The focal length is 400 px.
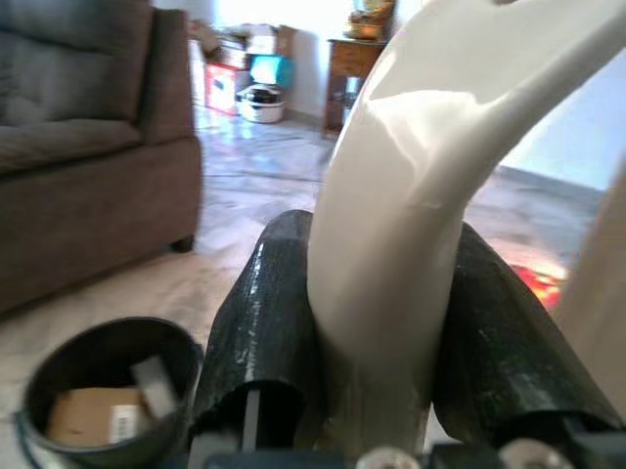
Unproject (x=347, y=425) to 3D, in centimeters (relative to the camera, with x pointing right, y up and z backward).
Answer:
(0.6, -3.3, -6.7)

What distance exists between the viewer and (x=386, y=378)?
0.06m

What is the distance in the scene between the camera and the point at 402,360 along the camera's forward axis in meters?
0.06

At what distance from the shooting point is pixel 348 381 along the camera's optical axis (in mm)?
62

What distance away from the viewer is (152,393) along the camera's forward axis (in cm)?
83.8

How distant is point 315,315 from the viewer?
0.06 metres

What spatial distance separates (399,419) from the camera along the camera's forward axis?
0.216 ft

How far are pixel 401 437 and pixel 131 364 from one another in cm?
95.1

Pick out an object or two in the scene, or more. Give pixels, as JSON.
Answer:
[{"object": "pale dustpan handle", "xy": [410, 195]}]

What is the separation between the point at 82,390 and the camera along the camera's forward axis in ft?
2.67

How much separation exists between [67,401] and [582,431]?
0.95 metres

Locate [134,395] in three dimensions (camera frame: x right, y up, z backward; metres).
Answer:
(-0.378, -0.351, -0.838)

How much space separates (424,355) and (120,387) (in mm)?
981

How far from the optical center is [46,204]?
994 millimetres

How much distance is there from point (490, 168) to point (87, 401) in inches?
37.55
